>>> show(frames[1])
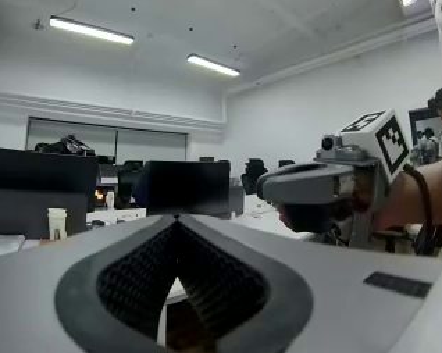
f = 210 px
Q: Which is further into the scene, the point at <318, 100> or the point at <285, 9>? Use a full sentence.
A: Measured from the camera, the farther of the point at <318, 100> and the point at <285, 9> is the point at <318, 100>.
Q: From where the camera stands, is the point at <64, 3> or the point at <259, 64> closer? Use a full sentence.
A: Between the point at <64, 3> and the point at <259, 64>, the lens is nearest to the point at <64, 3>.
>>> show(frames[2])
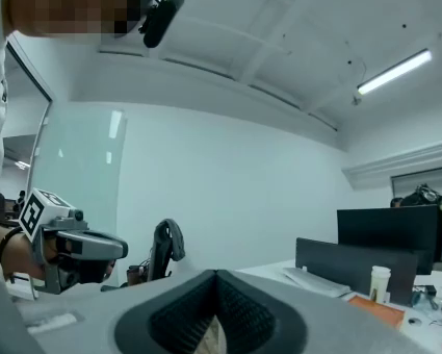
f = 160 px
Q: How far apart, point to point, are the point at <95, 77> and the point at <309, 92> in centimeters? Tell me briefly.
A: Straight-line distance, the point at <95, 77> to the point at <309, 92>: 374cm.
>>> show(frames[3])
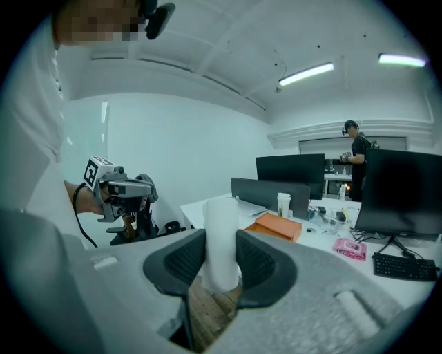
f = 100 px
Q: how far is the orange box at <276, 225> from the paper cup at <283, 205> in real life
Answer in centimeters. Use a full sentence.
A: The estimated distance from the orange box at <276, 225> to the paper cup at <283, 205> is 17cm.
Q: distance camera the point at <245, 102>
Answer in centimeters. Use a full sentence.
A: The range from the camera to the point at <245, 102> is 279cm.
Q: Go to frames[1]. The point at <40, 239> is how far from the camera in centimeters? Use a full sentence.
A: The point at <40, 239> lies at roughly 90cm from the camera.
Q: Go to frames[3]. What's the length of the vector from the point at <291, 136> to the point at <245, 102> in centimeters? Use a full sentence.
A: The vector from the point at <291, 136> to the point at <245, 102> has a length of 188cm.
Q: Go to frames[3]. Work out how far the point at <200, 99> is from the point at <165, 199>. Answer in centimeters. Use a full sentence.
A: As the crow flies, the point at <200, 99> to the point at <165, 199> is 212cm.
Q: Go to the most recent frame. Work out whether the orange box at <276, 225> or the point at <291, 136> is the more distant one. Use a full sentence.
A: Between the orange box at <276, 225> and the point at <291, 136>, the more distant from the lens is the point at <291, 136>.
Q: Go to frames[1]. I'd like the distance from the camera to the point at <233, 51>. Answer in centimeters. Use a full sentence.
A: Looking through the camera, the point at <233, 51> is about 385cm away.
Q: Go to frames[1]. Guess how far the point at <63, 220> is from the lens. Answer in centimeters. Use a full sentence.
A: The depth of the point at <63, 220> is 88cm.
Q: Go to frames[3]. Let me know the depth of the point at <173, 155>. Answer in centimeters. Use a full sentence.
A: By my estimate, the point at <173, 155> is 163cm from the camera.
